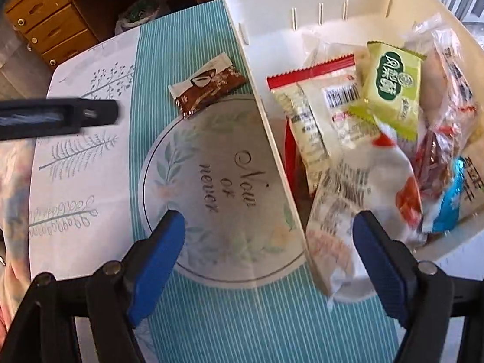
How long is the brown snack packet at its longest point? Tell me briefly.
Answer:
The span of the brown snack packet along its longest direction is 8.5 cm.
